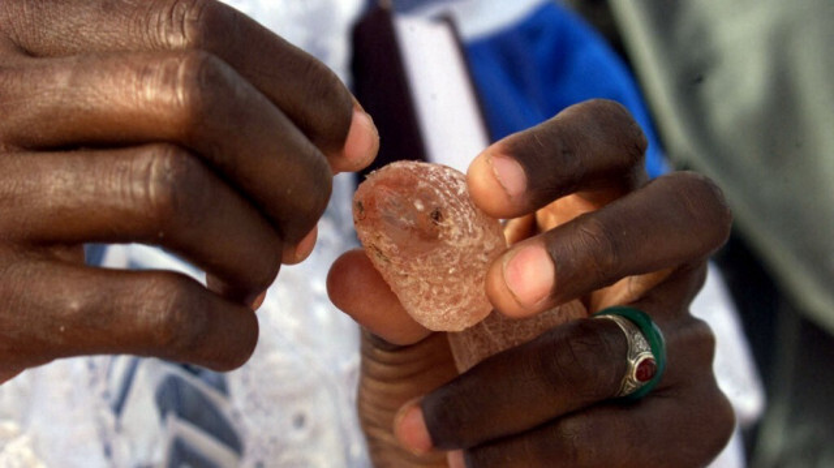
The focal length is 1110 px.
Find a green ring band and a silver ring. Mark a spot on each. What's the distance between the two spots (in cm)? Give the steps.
Green ring band: pixel (649, 336), depth: about 26.6 cm
Silver ring: pixel (635, 357), depth: about 26.3 cm
Difference across the image: about 0.6 cm
Depth difference = 26.6 - 26.3 = 0.3 cm
Total distance = sqrt(difference across the image^2 + depth difference^2) = sqrt(0.6^2 + 0.3^2) = 0.7 cm
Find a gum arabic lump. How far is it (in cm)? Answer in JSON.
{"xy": [442, 256], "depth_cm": 25.7}
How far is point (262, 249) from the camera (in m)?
0.220
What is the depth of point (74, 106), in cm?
21.2
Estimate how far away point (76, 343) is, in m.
0.212
